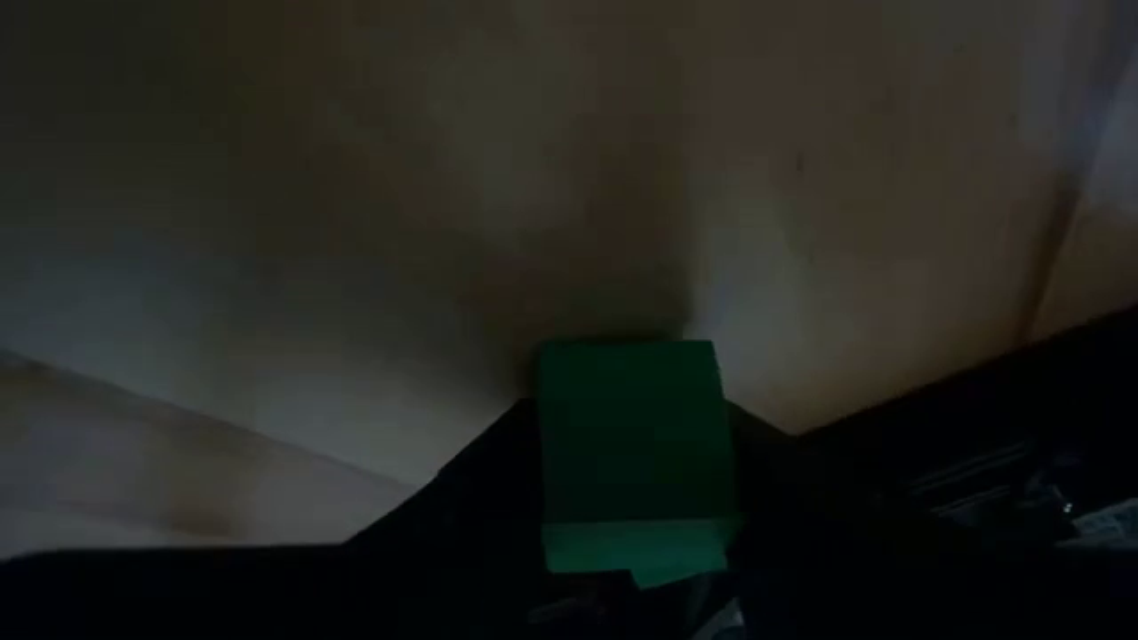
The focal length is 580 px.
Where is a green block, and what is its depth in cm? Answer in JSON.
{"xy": [637, 461], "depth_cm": 8.6}
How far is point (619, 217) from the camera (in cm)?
7.0
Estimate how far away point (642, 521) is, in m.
0.083
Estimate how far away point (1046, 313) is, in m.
0.114
